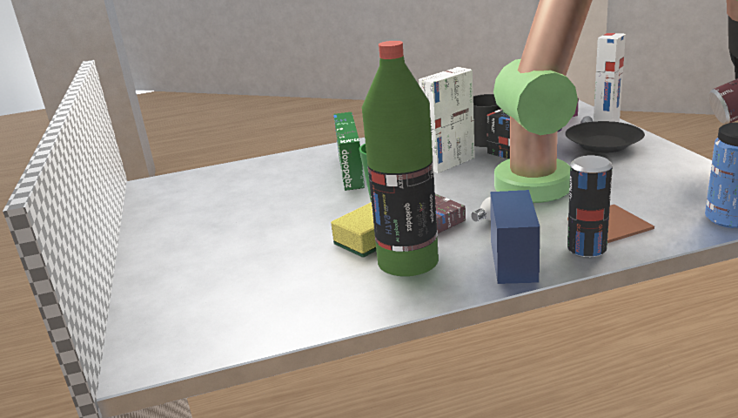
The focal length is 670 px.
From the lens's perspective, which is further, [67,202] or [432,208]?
[432,208]

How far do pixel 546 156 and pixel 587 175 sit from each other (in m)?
0.219

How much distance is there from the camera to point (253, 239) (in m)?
1.063

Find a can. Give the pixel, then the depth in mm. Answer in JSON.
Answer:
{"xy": [589, 205], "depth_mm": 879}

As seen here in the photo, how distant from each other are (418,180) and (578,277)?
0.813ft

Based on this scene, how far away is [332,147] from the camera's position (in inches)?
55.63

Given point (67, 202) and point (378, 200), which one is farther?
point (378, 200)

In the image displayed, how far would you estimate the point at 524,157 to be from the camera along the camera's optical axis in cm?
108.3

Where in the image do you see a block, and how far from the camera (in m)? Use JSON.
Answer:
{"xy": [514, 237], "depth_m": 0.849}

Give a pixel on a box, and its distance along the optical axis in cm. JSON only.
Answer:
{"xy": [349, 151], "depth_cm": 117.1}

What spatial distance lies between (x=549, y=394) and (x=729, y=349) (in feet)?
1.856

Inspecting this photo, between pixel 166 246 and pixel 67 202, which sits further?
pixel 166 246

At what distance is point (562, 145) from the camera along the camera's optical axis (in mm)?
1298

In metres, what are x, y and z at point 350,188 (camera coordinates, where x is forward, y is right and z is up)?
(1.201, -0.034, 0.037)

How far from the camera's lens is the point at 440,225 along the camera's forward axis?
102.0cm

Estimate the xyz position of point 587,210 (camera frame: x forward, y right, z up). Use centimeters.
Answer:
(88.3, 29.0, -0.2)

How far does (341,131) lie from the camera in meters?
1.219

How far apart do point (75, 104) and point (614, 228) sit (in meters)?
0.815

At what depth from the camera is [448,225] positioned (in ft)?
3.384

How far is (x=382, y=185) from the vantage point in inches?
34.22

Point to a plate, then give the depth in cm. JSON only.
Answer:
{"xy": [604, 136], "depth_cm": 131.2}
